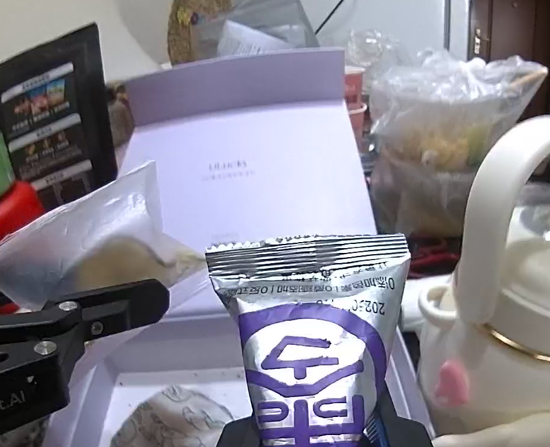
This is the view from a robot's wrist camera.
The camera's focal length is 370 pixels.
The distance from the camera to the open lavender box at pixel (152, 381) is 259 mm.
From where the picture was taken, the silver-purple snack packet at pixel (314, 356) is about 86 mm away.
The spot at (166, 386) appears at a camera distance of 254 mm.
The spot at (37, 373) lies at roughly 74 mm from the camera.
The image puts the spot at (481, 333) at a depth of 124 mm.
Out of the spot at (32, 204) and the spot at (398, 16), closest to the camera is the spot at (32, 204).
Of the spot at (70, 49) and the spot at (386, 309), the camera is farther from the spot at (70, 49).
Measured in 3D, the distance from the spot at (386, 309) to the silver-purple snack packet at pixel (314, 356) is 27 mm.
